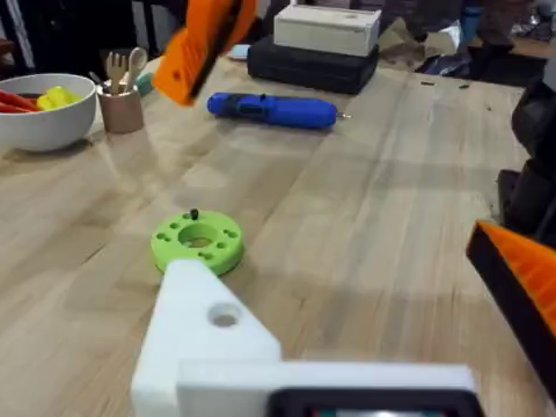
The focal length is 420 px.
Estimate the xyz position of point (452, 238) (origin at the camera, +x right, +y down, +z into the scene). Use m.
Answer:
(0.188, 0.032, 0.454)

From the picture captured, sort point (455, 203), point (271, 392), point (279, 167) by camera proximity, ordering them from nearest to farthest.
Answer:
point (271, 392) → point (455, 203) → point (279, 167)

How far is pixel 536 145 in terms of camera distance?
0.389 metres

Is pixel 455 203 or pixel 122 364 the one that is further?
pixel 455 203

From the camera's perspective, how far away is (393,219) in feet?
1.562

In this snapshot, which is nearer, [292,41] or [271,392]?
[271,392]

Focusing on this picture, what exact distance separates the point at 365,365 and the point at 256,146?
1.720 ft

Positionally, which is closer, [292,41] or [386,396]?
[386,396]

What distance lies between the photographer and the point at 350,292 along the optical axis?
0.385 m

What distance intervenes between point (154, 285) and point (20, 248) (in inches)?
5.99

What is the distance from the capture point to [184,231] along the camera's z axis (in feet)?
1.381

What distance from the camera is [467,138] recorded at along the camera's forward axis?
653 mm

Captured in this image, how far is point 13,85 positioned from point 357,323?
580 mm

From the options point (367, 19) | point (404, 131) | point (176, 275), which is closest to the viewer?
point (176, 275)

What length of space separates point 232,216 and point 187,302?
13.28 inches

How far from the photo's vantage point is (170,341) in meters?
0.122

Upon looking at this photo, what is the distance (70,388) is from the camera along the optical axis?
0.301m

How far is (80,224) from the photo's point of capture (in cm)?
45.4

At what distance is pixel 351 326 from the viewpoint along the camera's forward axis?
13.93 inches

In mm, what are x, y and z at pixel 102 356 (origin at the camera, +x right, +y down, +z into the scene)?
(-135, 113, 323)

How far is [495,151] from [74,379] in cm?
60.3

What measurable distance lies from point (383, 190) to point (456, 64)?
1196 mm

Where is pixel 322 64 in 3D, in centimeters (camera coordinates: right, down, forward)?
(8.2, -26.3, 77.3)
